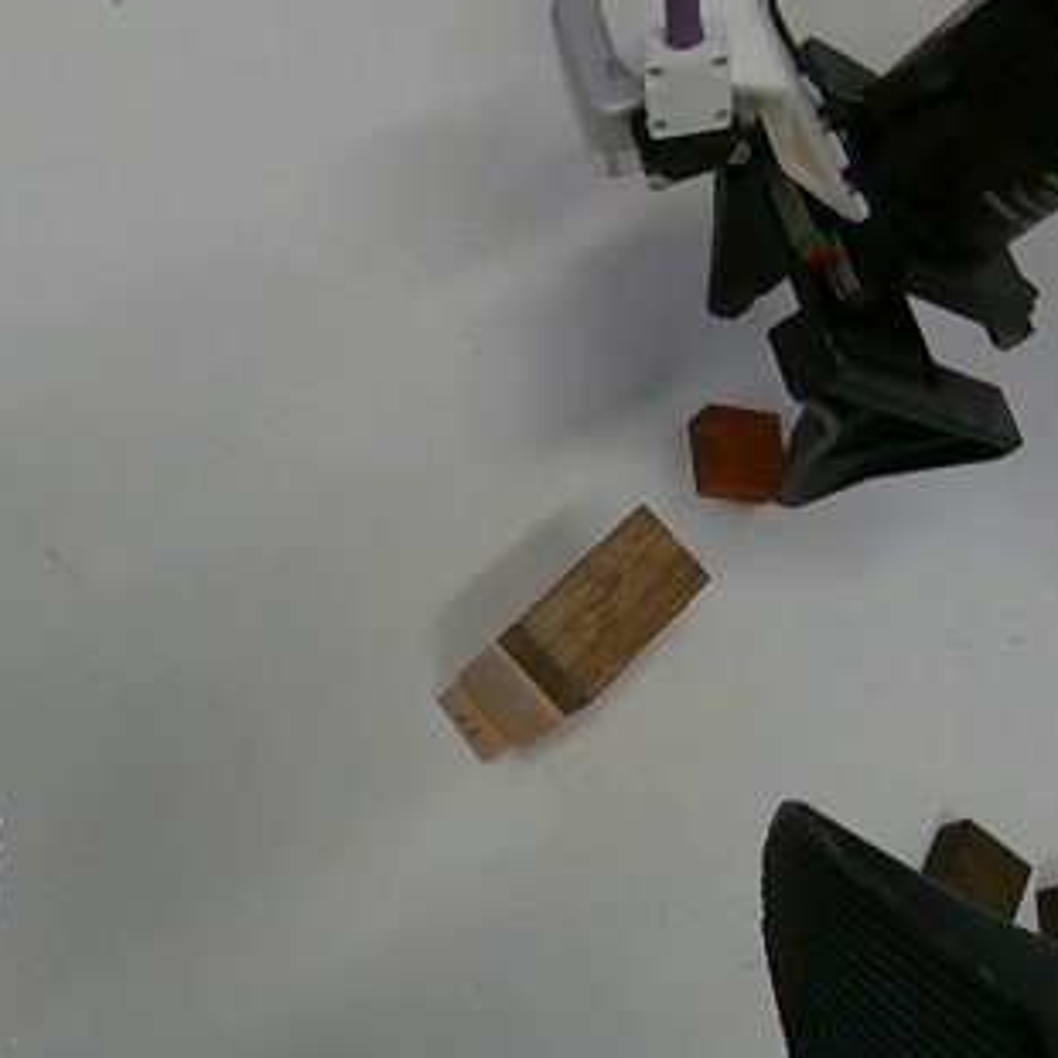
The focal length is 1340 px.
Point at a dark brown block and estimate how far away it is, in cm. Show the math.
Position in the image: (967, 861)
Edge pixels: (936, 840), (1021, 891)
Size in pixels = √((1021 - 936)² + (891 - 840)²) = 99 px
True size ≈ 3.2 cm
Depth = focal length × true size / size in pixels = 1340 × 3.2 / 99 = 43.3 cm
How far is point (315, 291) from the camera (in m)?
0.443
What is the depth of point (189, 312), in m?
0.424
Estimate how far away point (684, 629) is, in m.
0.450
